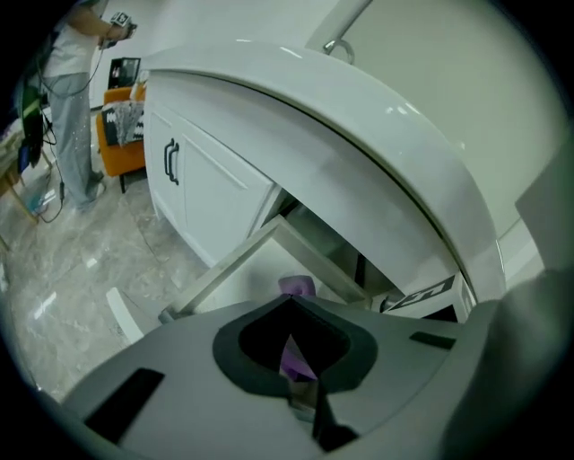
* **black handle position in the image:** x=169, y=163
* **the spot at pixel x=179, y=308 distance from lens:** 11.5 cm
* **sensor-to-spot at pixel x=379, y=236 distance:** 14.3 cm
